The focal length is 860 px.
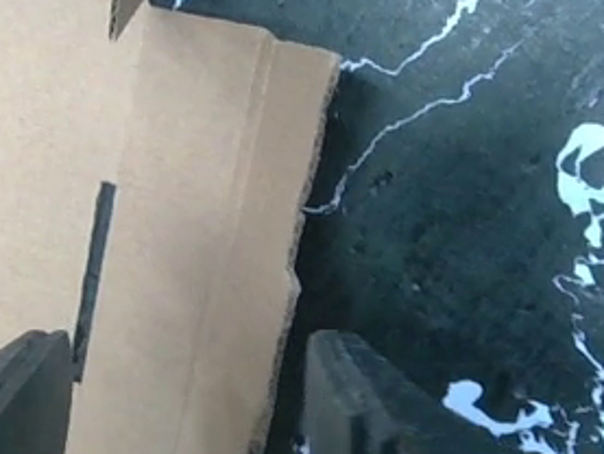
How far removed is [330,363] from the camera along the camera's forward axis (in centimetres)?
14.4

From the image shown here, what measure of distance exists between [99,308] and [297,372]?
0.163 feet

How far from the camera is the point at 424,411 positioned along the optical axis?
105mm

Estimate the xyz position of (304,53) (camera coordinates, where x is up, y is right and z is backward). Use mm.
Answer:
(33, 0, -167)

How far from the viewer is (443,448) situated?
0.301 feet

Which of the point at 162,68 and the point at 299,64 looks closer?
the point at 299,64

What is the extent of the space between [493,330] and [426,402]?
0.074 meters

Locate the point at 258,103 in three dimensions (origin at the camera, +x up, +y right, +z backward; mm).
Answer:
(26, -9, -181)

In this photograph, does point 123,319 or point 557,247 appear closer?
point 557,247

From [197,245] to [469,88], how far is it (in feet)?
0.220

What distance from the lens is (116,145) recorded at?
0.193 metres

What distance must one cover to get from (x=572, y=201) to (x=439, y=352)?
4.0 centimetres

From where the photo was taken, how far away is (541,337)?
6.95 inches

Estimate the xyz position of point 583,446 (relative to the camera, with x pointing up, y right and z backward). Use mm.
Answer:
(-44, 57, -177)

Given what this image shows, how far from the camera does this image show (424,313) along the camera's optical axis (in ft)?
0.595

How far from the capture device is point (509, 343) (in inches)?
7.01

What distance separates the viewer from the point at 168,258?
193 millimetres

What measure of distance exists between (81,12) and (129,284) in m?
0.063

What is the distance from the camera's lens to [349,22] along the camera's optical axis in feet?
0.580

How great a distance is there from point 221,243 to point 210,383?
0.031 m
